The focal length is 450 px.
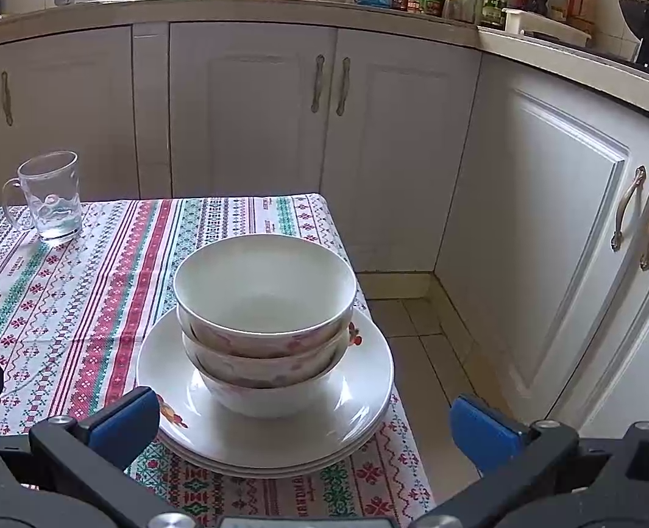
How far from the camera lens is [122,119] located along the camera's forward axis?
96.0 cm

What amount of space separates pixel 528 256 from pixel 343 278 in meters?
0.712

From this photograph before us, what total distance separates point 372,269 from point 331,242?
0.793 metres

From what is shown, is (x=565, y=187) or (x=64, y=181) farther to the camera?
(x=565, y=187)

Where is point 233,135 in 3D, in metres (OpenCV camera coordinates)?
(-0.215, -0.308, 1.038)

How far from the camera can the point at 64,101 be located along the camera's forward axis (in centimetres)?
90.3

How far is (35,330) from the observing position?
1.190 feet

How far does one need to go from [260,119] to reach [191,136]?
0.551 feet

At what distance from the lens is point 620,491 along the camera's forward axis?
0.177ft

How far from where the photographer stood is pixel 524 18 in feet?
3.264

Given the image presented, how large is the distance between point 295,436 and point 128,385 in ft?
0.479

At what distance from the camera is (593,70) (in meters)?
0.584

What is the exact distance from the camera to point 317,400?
29.5 cm

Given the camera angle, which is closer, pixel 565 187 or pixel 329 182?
pixel 565 187

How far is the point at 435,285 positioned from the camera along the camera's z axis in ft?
4.347

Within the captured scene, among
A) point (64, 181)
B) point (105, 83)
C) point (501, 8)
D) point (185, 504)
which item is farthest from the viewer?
point (501, 8)

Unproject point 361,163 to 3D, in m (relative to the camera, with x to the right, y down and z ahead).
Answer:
(0.093, -0.254, 1.127)

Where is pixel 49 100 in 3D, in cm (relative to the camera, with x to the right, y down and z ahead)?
(-65.0, -40.2, 89.1)

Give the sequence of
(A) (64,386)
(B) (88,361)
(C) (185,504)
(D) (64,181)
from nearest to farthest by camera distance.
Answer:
(C) (185,504), (A) (64,386), (B) (88,361), (D) (64,181)

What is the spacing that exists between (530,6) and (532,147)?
60.7 centimetres

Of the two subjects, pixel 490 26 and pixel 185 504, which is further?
pixel 490 26

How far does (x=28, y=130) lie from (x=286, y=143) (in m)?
0.653

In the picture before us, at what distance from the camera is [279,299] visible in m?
0.306
